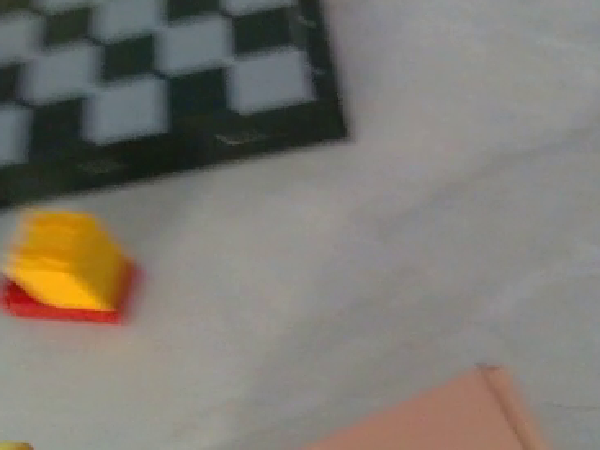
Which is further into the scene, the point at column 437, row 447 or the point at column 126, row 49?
The point at column 126, row 49

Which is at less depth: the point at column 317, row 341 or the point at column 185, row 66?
The point at column 317, row 341

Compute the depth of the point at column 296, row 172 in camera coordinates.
About 36.3 cm

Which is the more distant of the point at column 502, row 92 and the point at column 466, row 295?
The point at column 502, row 92

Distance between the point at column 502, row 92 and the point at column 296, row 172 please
About 12.9 cm

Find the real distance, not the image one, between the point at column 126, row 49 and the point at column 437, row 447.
About 28.1 cm

